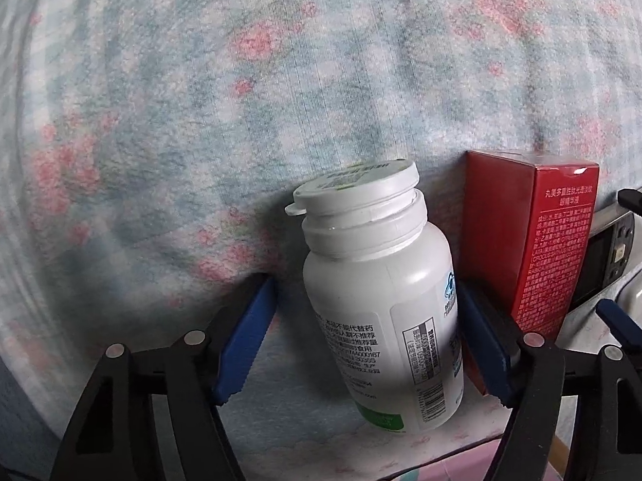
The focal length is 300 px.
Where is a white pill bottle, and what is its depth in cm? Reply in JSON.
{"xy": [390, 289], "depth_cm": 7.3}
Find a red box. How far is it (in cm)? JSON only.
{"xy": [526, 240], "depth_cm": 8.3}
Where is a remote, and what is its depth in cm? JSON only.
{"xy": [604, 264], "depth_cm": 13.2}
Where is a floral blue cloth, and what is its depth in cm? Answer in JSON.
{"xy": [268, 99], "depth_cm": 9.3}
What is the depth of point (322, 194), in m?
0.074
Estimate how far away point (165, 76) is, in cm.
8.1
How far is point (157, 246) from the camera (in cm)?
9.3
